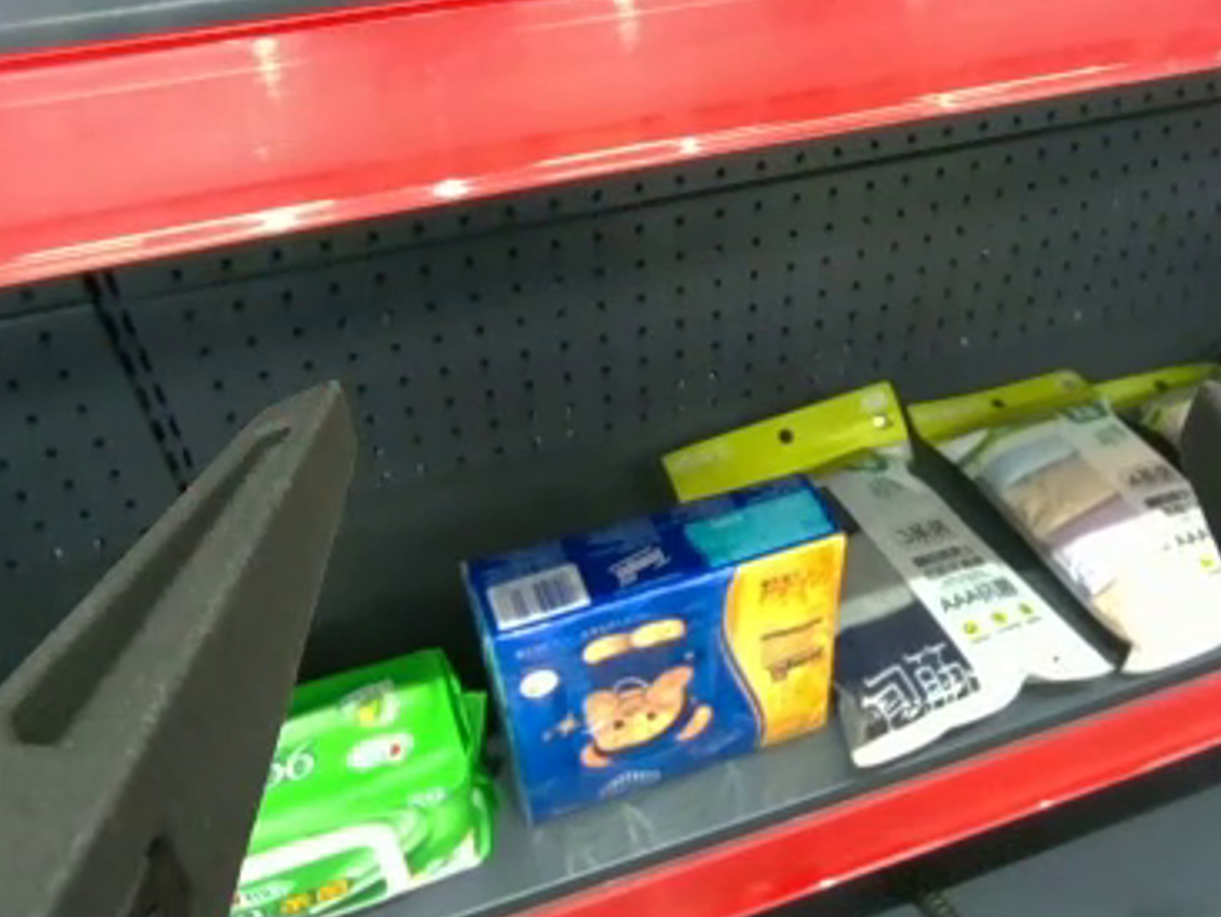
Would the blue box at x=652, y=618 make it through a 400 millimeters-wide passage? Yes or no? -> Yes.
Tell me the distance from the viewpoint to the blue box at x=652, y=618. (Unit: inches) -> 18.2 inches.
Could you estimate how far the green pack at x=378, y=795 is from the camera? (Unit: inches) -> 17.5 inches.
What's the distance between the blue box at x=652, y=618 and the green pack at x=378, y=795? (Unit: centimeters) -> 13.3 centimeters.
